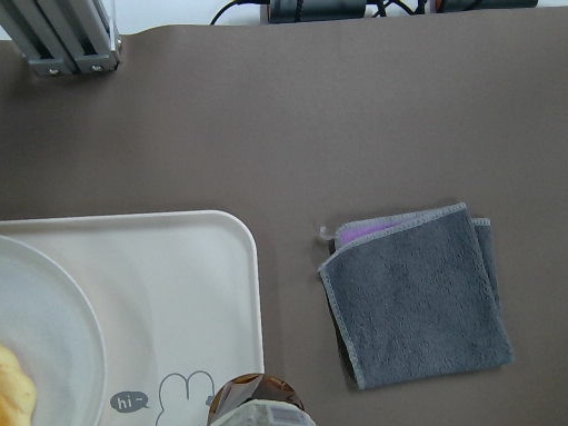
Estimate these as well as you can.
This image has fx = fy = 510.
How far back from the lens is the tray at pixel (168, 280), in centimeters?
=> 40 cm
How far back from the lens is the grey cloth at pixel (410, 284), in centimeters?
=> 40 cm
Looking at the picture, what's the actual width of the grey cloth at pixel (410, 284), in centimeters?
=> 13 cm
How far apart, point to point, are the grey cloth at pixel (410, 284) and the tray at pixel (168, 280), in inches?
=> 7 in
